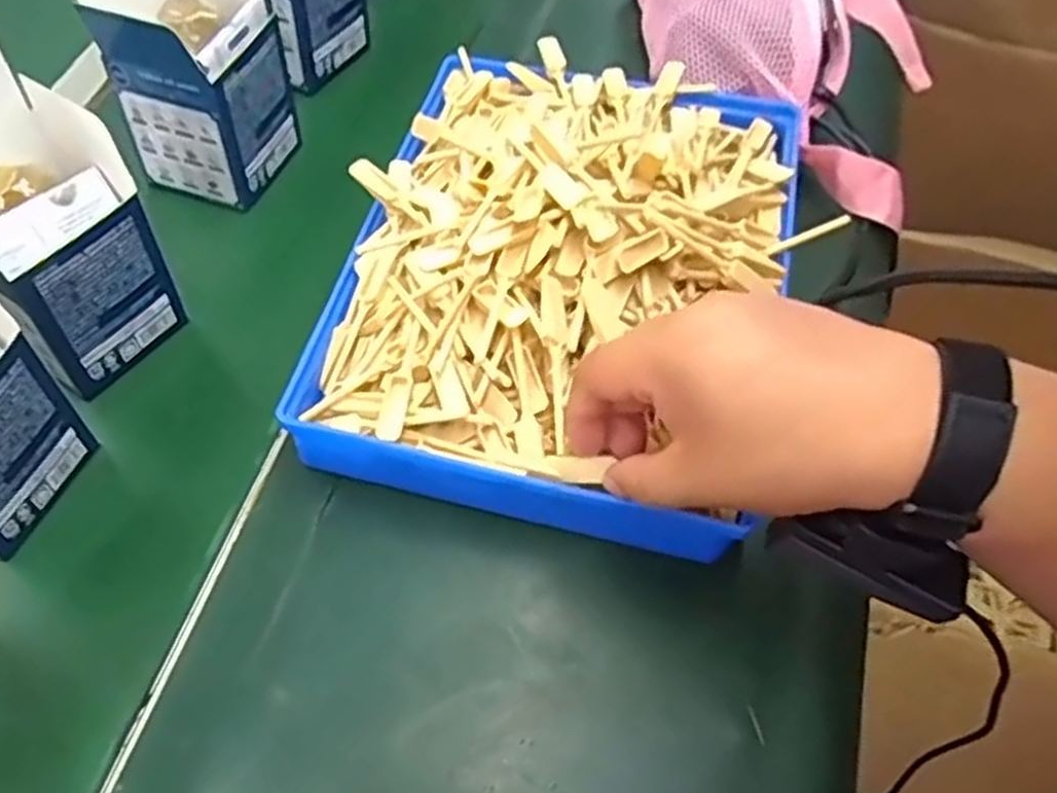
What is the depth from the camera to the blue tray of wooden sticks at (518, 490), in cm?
44.2
